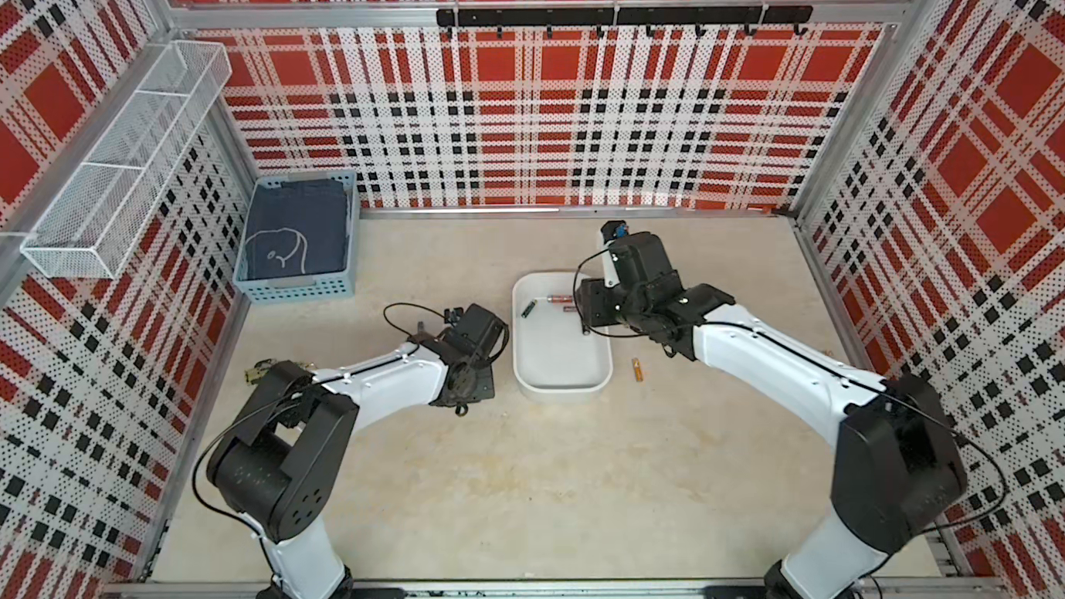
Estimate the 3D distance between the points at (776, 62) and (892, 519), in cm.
81.9
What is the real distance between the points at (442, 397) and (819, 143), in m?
0.935
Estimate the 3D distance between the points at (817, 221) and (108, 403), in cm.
134.1
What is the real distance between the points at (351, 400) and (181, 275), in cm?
63.5
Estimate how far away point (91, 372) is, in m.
0.763
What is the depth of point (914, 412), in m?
0.460
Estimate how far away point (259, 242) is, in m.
1.078
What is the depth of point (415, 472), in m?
0.883
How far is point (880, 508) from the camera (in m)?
0.455
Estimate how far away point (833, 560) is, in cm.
57.1
